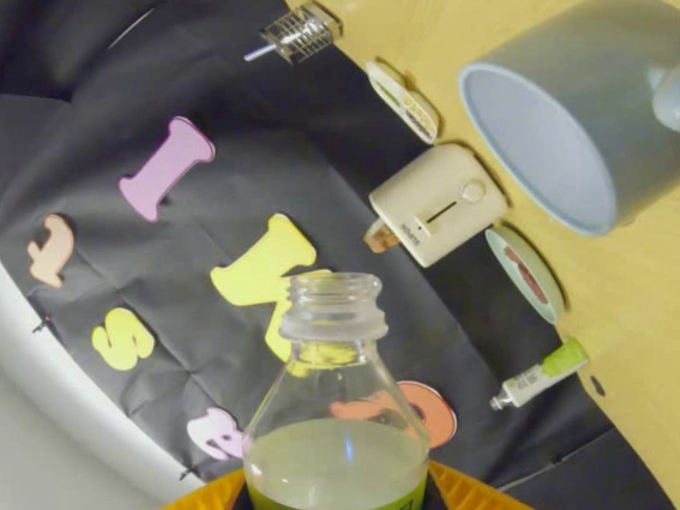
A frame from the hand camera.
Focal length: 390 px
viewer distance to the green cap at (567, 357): 0.56 m
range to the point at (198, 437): 0.94 m
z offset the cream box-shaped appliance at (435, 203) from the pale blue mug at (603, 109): 0.39 m
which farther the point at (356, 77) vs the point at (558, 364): the point at (356, 77)
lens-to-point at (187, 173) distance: 0.85 m
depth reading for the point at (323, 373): 0.11 m
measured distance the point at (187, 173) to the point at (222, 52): 0.35 m
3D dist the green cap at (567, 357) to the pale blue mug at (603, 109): 0.64 m
